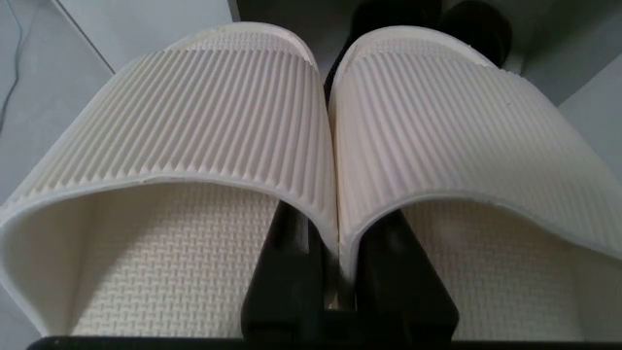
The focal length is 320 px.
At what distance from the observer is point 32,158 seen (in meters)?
0.777

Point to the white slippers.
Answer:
(224, 126)

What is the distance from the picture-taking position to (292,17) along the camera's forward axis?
45.7 cm
